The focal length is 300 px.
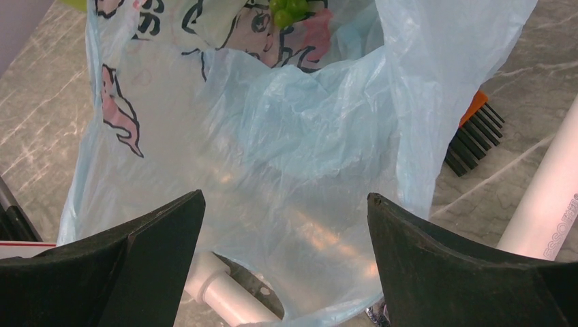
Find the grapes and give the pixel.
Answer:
[289, 8]

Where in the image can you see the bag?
[285,150]

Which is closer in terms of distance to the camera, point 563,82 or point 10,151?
point 563,82

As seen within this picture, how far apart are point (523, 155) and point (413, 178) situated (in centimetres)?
11.9

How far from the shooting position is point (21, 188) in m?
0.386

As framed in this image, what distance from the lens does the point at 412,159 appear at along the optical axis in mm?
131

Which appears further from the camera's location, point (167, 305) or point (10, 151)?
point (10, 151)

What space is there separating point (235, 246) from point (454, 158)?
0.165 metres

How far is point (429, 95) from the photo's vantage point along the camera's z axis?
0.130 metres

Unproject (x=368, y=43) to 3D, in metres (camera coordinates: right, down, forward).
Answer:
(0.059, -0.094, 0.234)

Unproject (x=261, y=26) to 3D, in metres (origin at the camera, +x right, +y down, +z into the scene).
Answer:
(-0.033, -0.137, 0.299)

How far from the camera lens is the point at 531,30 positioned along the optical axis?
21.4cm

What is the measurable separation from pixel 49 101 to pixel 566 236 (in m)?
0.577

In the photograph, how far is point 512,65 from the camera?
21.2 centimetres

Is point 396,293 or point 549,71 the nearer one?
point 396,293

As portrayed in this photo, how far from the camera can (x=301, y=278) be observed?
19.7cm

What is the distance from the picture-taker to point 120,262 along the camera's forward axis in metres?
0.081

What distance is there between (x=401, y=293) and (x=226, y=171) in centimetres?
14.5

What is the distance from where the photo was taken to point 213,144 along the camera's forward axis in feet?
0.702
